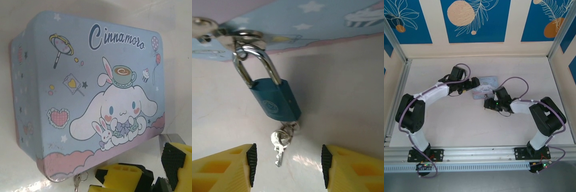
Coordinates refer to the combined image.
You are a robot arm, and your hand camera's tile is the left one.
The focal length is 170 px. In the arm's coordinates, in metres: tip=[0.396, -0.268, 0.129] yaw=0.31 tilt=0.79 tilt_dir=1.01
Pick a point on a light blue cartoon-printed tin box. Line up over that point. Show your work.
Light blue cartoon-printed tin box: pixel (91, 85)
Spot straight below the gripper: (47, 138)
Offset right in the picture ≈ 0.041 m
Offset up in the picture ≈ 0.039 m
Picture right, in the arm's axes = (cos(yaw), sin(yaw)) = (cos(0.31), sin(0.31)) = (0.952, 0.305)
Picture up, in the arm's axes = (-sin(yaw), cos(yaw)) = (-0.305, 0.952)
Move = offset right * picture right + offset up * picture up = 0.041 * (0.952, 0.305) + 0.039 * (-0.305, 0.952) = (0.027, 0.050) m
Target = tip + move = (0.396, -0.268) + (0.027, 0.050) = (0.423, -0.218) m
Distance to move = sqrt(0.027^2 + 0.050^2) = 0.057 m
Lined up before moving (within 0.02 m)? 0.057 >= 0.02, so no
